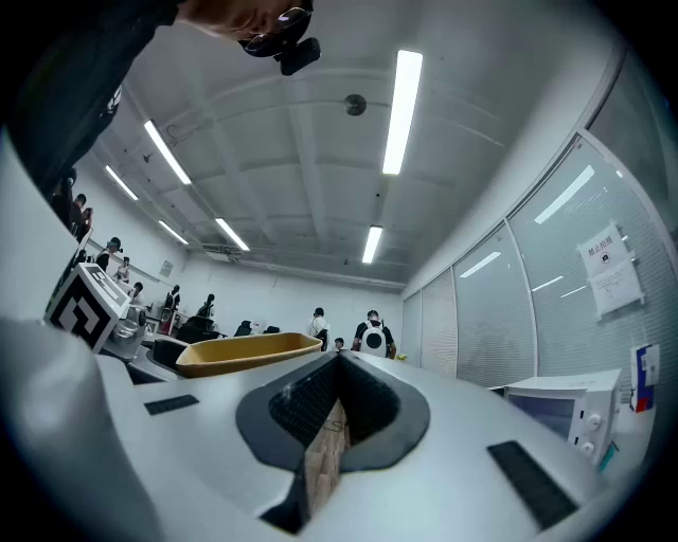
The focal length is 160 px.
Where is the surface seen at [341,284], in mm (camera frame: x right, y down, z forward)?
(44, 326, 4202)

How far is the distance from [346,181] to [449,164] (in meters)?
1.637

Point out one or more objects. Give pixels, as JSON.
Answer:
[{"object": "food container", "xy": [248, 354]}]

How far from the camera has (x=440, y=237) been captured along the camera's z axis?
244.5cm

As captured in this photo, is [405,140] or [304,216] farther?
[304,216]

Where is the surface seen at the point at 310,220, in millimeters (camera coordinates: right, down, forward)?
(-663, -1171, 3535)

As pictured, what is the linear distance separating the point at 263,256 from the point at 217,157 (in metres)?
2.822

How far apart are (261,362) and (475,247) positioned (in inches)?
88.84

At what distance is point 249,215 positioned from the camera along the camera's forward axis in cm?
349.5

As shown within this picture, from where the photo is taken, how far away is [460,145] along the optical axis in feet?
4.853

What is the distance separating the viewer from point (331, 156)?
7.067 ft

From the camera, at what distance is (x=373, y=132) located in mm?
1730

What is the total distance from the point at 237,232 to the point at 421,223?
185.10 inches

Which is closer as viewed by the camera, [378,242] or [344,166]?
[344,166]

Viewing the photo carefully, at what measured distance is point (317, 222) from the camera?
3450 mm

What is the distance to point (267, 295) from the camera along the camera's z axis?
4.024 meters

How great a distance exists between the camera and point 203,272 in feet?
13.983

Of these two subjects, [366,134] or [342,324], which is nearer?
[366,134]
